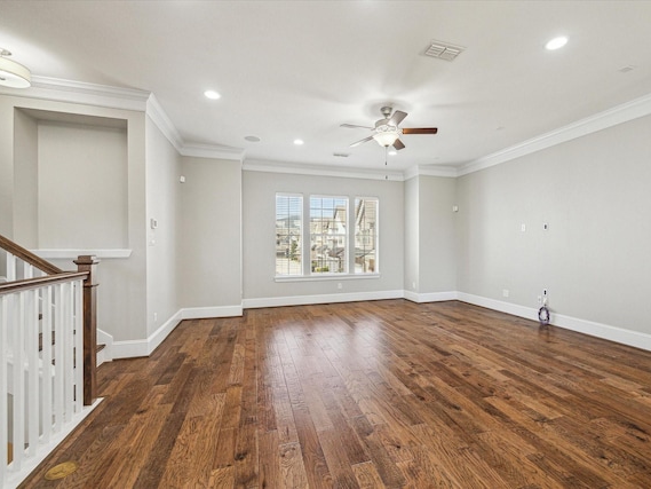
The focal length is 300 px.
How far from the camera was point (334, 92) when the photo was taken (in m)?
3.24

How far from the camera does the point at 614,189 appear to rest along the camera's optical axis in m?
3.56

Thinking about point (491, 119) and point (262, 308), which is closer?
point (491, 119)

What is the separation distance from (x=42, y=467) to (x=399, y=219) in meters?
6.24

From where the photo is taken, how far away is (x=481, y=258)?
574cm

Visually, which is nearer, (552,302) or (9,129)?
(9,129)

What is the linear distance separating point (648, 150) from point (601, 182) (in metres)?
0.55

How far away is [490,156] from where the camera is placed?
5420 millimetres

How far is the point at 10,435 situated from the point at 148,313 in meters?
1.45

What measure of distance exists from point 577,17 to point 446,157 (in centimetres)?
358

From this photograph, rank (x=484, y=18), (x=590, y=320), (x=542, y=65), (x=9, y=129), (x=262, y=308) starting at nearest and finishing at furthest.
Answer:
(x=484, y=18)
(x=542, y=65)
(x=9, y=129)
(x=590, y=320)
(x=262, y=308)

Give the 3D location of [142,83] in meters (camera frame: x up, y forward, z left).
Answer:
(1.65, 3.17, 1.85)

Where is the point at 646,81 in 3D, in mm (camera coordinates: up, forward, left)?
(1652, 2878, -3277)

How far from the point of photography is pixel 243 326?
4598mm

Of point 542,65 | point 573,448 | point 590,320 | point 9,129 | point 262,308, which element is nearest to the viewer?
point 573,448

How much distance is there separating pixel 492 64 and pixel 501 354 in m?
2.96

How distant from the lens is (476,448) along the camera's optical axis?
5.79 ft

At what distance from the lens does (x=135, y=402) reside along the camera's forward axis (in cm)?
244

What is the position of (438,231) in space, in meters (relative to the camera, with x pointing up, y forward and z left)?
(0.27, 6.30, -2.45)

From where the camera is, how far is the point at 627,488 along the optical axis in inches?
56.1

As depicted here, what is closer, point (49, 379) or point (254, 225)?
point (49, 379)

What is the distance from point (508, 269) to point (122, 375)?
222 inches

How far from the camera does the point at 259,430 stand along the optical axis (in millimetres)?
2027
